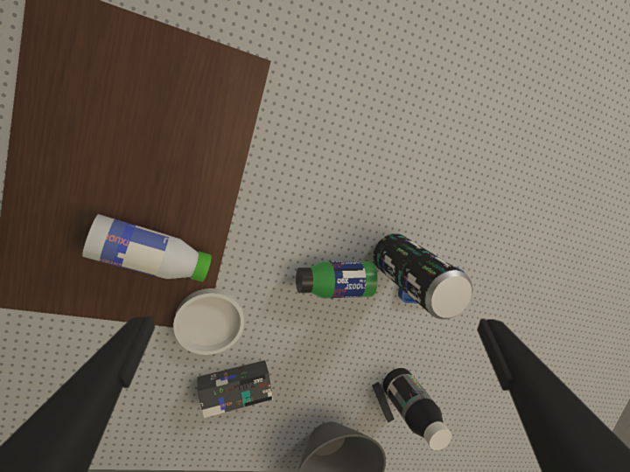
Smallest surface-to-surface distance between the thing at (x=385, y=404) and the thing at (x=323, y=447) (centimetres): 5 cm
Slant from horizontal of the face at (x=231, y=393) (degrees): 0 deg
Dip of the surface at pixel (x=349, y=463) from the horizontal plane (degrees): 60 deg
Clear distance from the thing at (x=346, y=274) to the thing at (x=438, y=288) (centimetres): 1 cm
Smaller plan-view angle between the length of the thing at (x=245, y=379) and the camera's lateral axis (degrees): 5 deg
